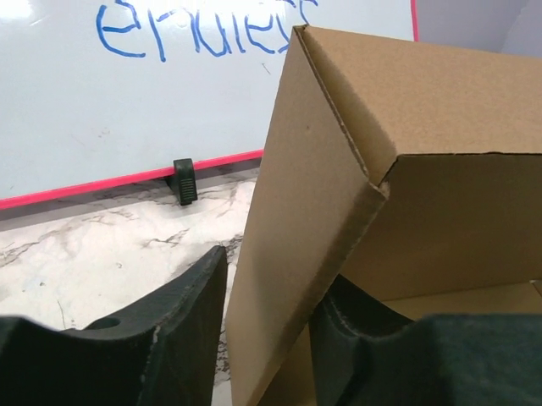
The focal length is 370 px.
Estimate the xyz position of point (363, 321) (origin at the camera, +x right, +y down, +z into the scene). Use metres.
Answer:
(0.019, 0.024, 0.073)

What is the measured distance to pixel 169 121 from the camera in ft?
0.884

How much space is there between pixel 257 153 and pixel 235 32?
0.311 ft

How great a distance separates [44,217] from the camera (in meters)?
0.253

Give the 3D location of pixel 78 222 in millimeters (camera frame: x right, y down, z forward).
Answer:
(-133, 14, 256)

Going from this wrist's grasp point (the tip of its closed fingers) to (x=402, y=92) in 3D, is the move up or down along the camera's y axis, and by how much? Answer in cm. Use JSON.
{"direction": "up", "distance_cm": 4.4}

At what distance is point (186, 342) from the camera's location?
0.083 meters

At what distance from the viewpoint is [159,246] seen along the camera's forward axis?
25.5 centimetres

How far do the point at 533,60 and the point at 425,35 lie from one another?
21.58 inches

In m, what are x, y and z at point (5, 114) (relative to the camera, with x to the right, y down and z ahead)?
(-0.160, -0.053, 0.225)

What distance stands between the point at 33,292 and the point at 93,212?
67 millimetres

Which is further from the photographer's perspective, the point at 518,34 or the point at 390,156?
the point at 518,34

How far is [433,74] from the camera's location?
0.088m

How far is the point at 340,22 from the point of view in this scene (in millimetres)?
330

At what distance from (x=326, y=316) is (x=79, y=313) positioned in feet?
0.606

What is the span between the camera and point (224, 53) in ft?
0.932

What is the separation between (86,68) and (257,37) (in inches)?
5.08

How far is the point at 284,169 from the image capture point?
0.105 m

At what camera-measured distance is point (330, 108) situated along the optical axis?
76 millimetres

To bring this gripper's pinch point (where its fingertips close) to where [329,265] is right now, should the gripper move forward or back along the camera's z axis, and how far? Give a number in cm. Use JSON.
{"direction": "back", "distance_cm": 6.8}

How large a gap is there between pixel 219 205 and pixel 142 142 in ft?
0.242

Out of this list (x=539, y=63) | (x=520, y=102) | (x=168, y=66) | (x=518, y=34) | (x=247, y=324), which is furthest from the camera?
(x=518, y=34)

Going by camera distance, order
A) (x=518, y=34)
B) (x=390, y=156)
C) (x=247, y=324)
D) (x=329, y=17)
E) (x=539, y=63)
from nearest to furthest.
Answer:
(x=390, y=156) → (x=539, y=63) → (x=247, y=324) → (x=329, y=17) → (x=518, y=34)

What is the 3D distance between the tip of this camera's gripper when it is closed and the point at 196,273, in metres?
0.043

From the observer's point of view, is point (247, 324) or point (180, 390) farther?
point (247, 324)

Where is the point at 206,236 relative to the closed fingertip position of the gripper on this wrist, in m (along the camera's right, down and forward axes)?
(-0.045, 0.004, 0.120)

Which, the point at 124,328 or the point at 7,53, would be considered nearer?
the point at 124,328
